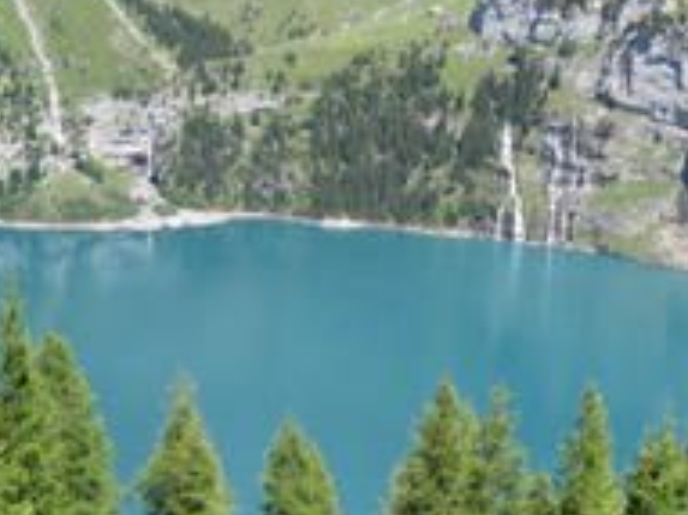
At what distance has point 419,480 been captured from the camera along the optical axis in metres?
44.5

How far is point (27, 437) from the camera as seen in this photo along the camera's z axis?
30.8 m

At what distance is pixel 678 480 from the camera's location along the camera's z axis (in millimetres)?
35940

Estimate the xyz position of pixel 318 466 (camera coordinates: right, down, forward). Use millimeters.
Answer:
(-1119, 8393, 44462)

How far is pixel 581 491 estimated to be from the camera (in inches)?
1487

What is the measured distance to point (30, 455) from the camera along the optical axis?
30155mm

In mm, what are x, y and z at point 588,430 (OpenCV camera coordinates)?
(8885, 6546, 43263)

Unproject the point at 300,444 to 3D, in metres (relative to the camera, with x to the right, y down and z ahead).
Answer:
(-1.78, 7.28, 43.01)

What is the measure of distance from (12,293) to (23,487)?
6.10 meters

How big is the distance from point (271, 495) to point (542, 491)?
39.6 feet

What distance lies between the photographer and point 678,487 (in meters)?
36.3

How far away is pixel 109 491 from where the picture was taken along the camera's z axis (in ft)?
115

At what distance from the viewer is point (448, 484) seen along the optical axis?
44656 mm

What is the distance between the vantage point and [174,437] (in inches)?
1619
